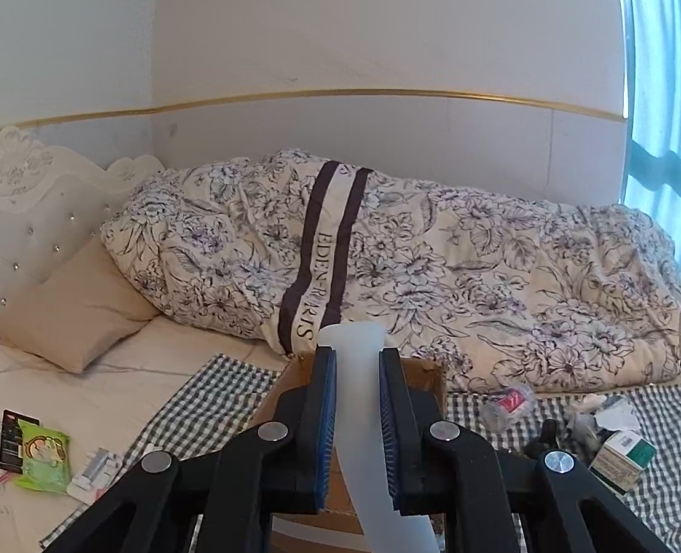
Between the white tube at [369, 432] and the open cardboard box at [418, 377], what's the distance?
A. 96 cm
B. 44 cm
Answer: B
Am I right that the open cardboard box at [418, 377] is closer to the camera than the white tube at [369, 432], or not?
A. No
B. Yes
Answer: A
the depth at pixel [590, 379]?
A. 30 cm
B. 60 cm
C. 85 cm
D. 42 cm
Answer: B
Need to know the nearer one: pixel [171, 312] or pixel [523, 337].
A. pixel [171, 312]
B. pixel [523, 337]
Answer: B
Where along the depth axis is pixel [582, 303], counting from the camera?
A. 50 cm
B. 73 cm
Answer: B
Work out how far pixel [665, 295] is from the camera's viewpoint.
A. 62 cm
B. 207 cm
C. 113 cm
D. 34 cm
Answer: A
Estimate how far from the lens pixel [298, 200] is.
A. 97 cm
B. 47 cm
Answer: A
